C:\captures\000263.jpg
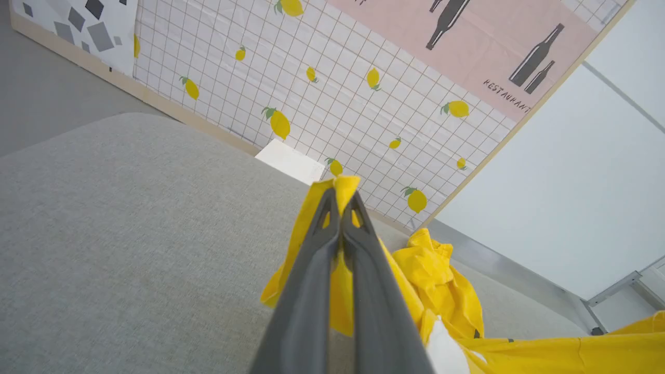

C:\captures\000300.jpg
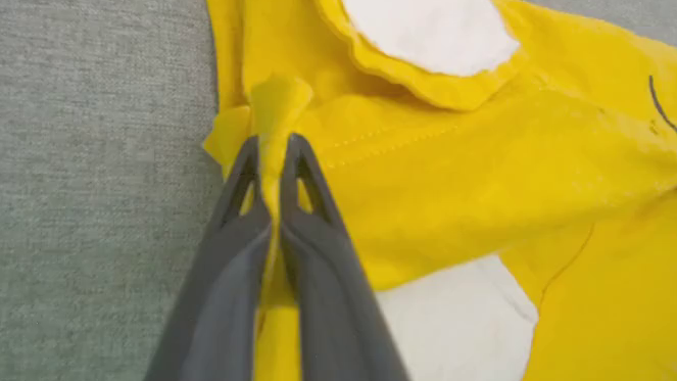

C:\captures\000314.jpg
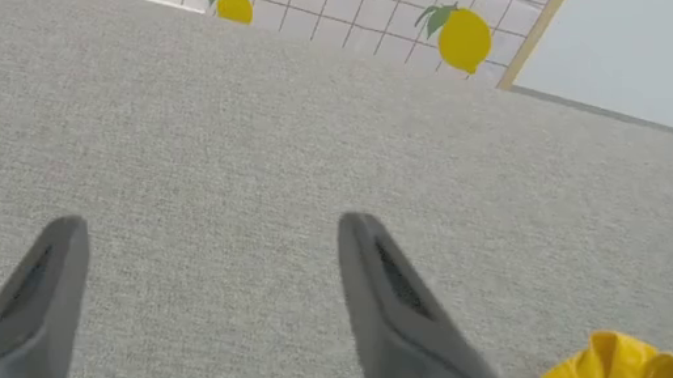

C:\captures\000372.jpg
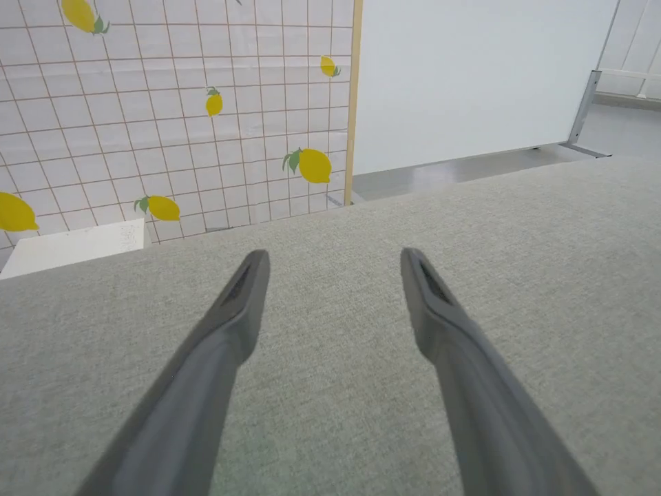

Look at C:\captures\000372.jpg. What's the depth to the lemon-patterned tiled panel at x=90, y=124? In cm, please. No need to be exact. 53cm
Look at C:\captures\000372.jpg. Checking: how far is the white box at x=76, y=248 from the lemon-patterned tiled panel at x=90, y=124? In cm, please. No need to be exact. 21cm
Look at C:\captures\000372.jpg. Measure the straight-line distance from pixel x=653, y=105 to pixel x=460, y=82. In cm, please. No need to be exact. 282cm
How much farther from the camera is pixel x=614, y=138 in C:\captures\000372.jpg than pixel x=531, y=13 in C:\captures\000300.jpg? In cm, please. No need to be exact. 167cm
